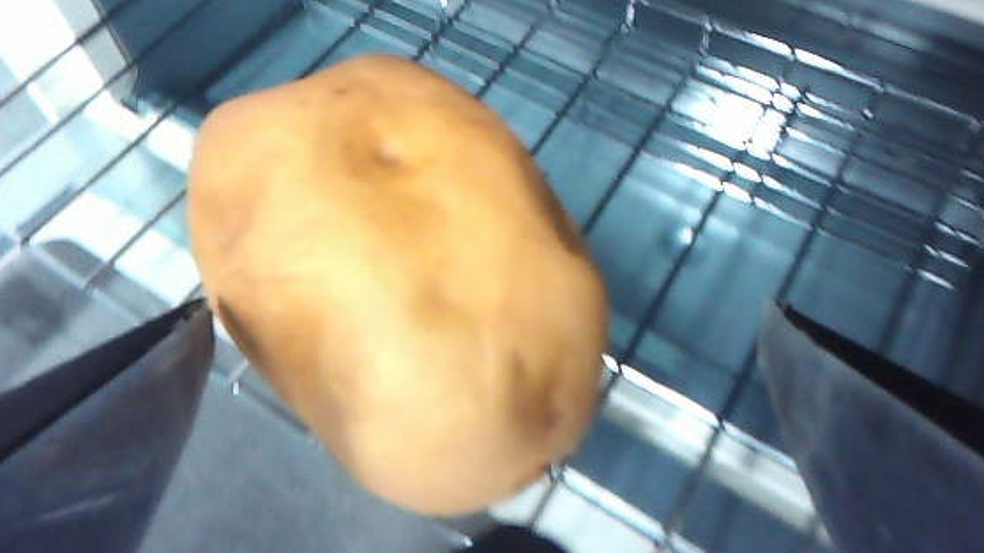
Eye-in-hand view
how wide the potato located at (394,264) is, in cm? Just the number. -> 5
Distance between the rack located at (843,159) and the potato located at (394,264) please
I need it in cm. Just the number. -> 21
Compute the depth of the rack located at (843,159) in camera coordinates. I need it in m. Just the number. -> 0.28
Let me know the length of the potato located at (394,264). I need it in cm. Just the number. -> 8
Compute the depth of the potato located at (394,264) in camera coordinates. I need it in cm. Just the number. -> 11
